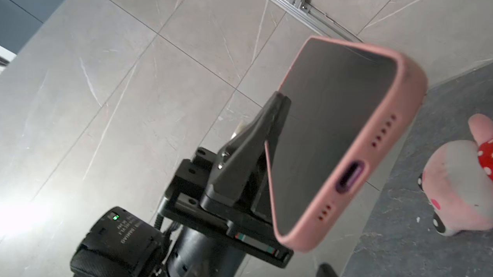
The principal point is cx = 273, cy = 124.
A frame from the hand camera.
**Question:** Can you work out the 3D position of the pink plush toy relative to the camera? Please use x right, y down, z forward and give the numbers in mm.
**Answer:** (268, 66, 325)

